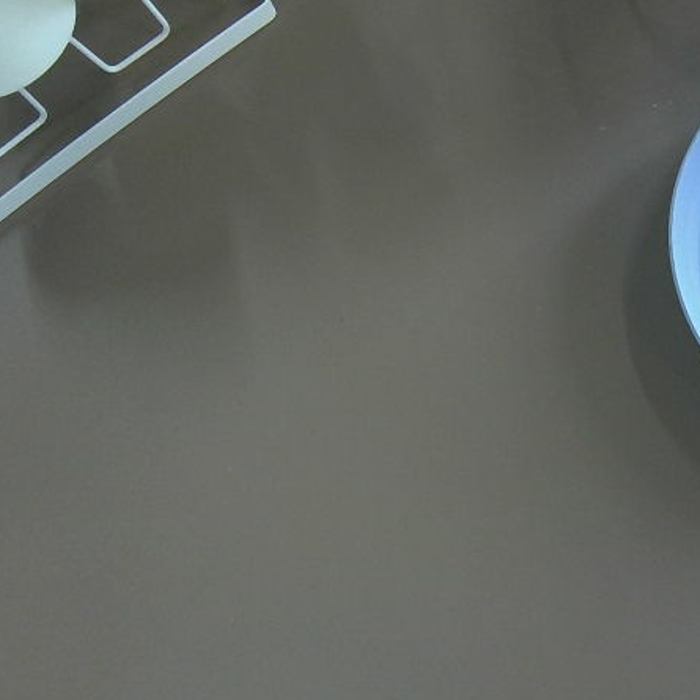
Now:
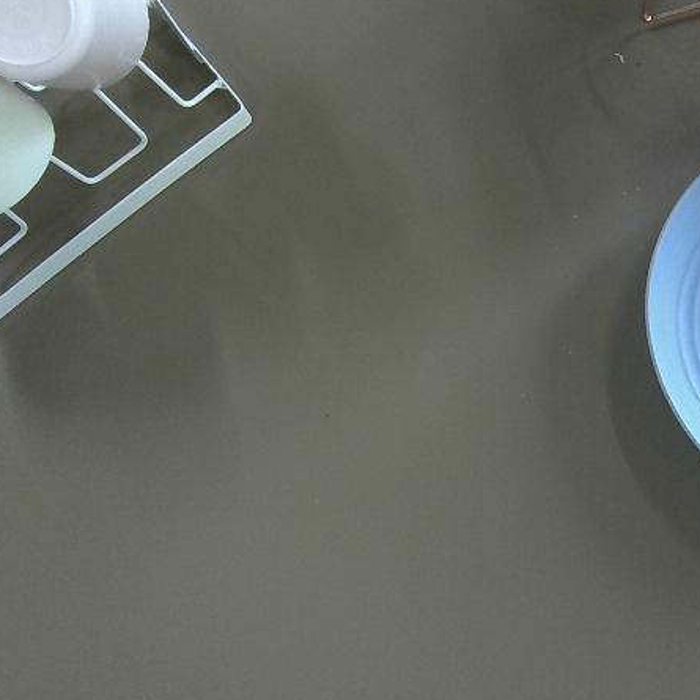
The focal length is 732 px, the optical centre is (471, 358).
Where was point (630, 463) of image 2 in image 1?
[642, 380]
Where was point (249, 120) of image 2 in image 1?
[273, 13]
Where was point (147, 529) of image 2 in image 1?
[159, 421]
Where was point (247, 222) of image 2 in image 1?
[268, 119]
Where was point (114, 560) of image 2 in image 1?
[126, 449]
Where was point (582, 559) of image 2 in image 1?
[589, 471]
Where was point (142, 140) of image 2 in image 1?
[164, 29]
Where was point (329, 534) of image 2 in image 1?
[339, 434]
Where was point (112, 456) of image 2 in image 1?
[127, 348]
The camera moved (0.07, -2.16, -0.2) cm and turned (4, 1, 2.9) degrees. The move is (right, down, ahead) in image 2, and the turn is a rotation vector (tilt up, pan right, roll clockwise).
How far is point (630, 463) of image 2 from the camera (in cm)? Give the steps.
In image 1: (642, 380)
Lens distortion: small
With the camera's turn undone = (642, 380) rotated by (-4, -1, -2.9) degrees = (631, 423)
Shift in y = 423 - 463 = -40 px
Pixels from centre = 423 - 358 = 65 px
Depth = (focal length * move down - pixels from centre * move ahead) / shift = (732 * (-2.16) - 65 * (-0.2)) / (-40) = (-1581.12 - (-13)) / (-40) = -1568.12 / (-40) = 39.2 cm
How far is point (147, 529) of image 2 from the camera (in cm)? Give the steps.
In image 1: (159, 421)
Lens distortion: small
With the camera's turn undone = (159, 421) rotated by (-4, -1, -2.9) degrees = (146, 490)
Shift in y = 490 - 529 = -39 px
Pixels from centre = 490 - 358 = 132 px
Depth = (focal length * move down - pixels from centre * move ahead) / shift = (732 * (-2.16) - 132 * (-0.2)) / (-39) = (-1581.12 - (-26.4)) / (-39) = -1554.72 / (-39) = 39.9 cm
